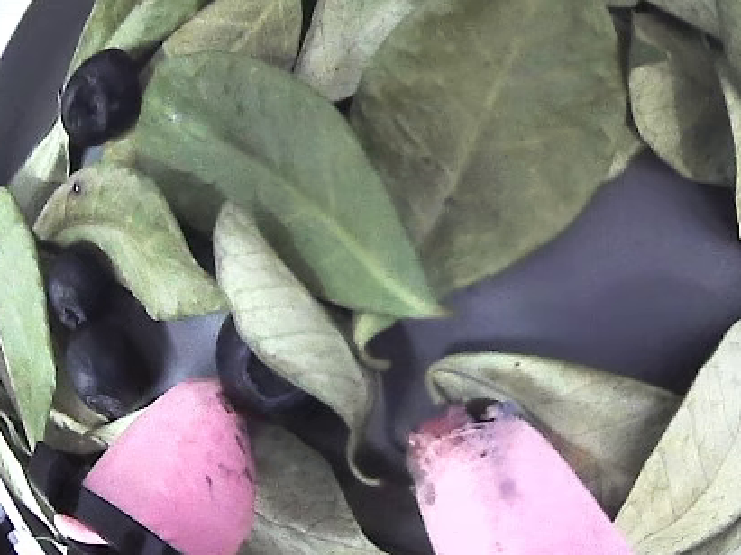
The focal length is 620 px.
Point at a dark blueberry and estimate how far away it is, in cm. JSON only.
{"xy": [107, 368], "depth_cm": 11.0}
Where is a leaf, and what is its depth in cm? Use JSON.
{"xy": [107, 206], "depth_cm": 10.7}
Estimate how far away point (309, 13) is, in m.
0.11
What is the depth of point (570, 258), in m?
0.11
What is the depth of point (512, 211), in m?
0.11
